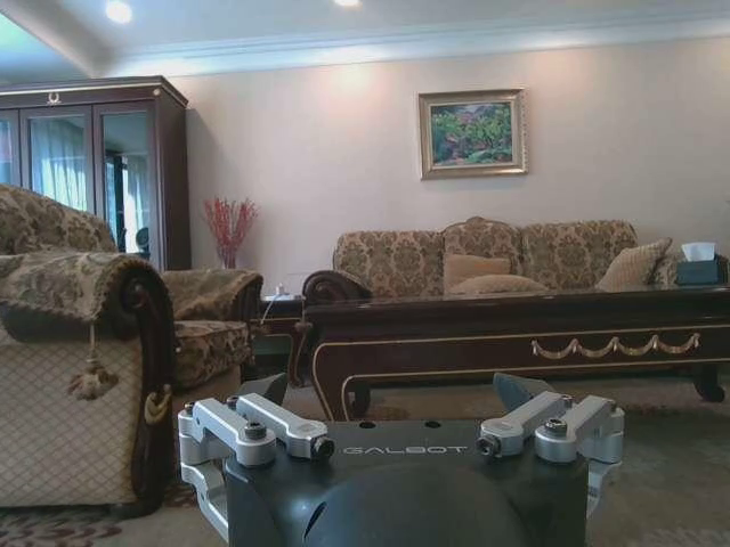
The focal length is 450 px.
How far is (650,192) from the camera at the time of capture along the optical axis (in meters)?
3.34

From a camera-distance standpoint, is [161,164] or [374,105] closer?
[161,164]

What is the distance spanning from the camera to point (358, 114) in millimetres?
3477

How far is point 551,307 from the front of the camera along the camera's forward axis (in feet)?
4.00

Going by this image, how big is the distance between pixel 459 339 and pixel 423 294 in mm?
1759

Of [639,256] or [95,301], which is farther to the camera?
[639,256]

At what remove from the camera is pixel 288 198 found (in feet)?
11.42

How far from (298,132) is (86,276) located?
2.74 meters

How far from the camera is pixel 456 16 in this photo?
332.9 centimetres

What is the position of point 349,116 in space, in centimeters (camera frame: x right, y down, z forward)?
(-12.9, -126.1, 348.0)

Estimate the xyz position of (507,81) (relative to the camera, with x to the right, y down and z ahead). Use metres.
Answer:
(1.081, -1.520, 3.429)

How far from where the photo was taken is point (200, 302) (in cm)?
188.0

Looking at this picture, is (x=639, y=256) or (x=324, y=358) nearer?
(x=324, y=358)

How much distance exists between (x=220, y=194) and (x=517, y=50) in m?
2.55

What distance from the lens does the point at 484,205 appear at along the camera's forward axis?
11.192 feet

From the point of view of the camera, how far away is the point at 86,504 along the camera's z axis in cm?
112.3

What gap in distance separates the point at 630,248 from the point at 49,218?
326.6cm

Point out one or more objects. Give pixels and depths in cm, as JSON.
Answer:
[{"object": "table", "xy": [513, 343], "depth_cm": 124.4}]
